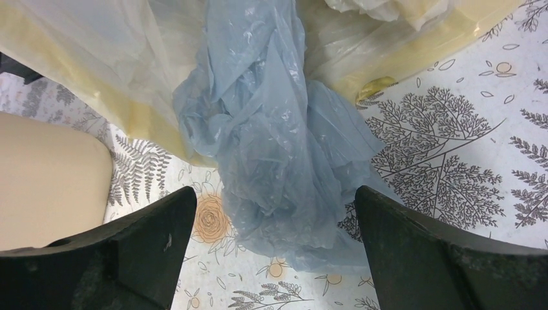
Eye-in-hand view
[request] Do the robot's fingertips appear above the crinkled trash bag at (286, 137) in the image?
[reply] no
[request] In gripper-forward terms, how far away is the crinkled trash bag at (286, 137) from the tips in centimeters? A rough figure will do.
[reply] about 2 centimetres
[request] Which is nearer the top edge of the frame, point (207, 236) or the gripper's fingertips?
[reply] the gripper's fingertips
